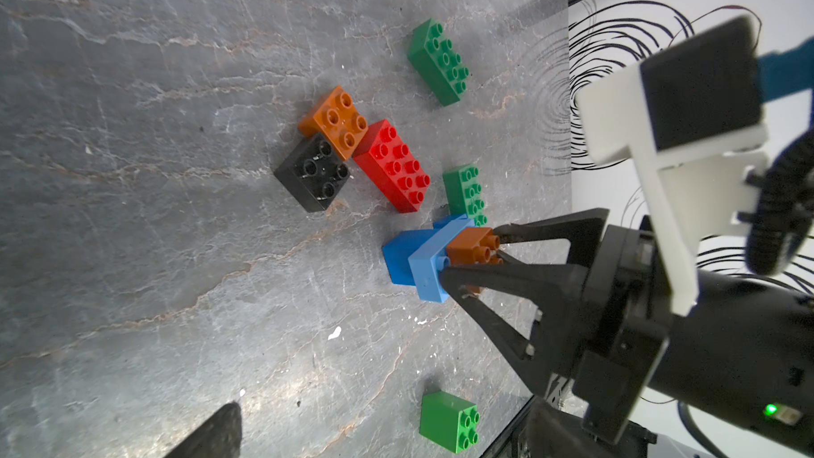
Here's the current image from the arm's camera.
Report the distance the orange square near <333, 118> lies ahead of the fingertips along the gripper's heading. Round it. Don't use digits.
thirteen centimetres
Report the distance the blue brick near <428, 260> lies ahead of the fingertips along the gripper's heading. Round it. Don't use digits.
eleven centimetres
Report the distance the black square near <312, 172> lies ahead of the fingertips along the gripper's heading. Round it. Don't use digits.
eleven centimetres
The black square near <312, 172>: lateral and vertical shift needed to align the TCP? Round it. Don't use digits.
left by four centimetres, up by five centimetres
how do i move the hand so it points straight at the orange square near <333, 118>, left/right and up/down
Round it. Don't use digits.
left by three centimetres, up by seven centimetres
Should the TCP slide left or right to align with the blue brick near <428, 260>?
right
